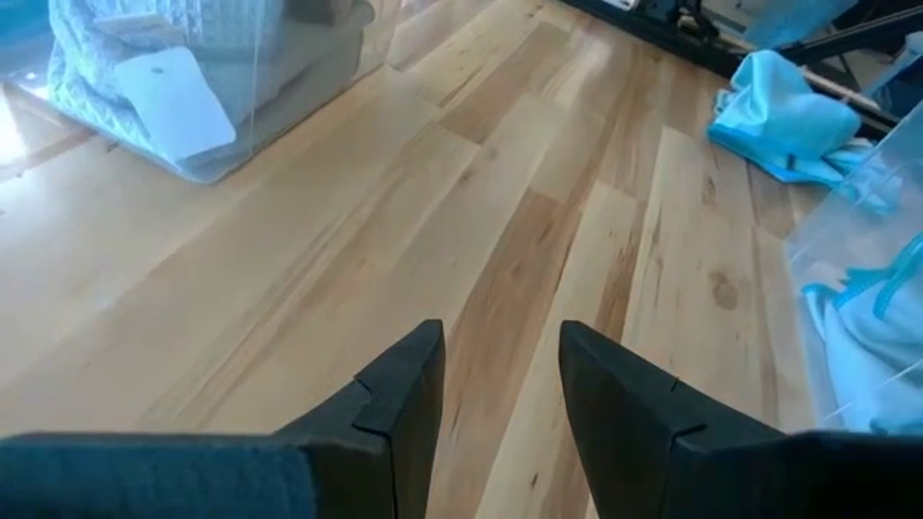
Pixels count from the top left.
the small white tag @ (168, 92) side relative to gripper (left/right) = Left.
tool tip to the small white tag @ (168, 92) along axis = 5.5 inches.
wrist-cam vertical offset from the gripper axis to the small white tag @ (168, 92) = 2.2 inches up.
